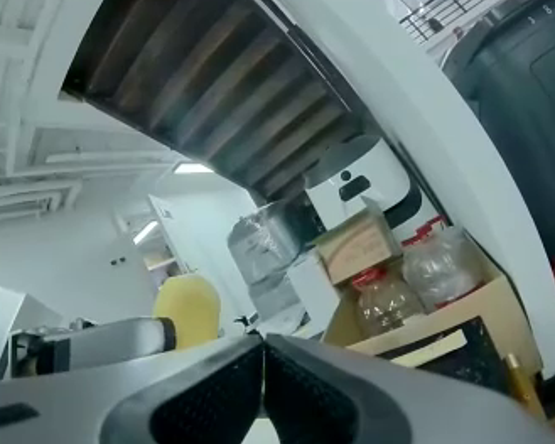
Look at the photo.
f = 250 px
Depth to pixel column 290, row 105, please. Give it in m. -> 1.98 m.
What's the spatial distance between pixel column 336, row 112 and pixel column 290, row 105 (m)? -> 0.41 m.
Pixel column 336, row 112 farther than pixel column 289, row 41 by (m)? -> 0.61 m.
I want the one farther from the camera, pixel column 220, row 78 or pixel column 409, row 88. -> Pixel column 220, row 78.
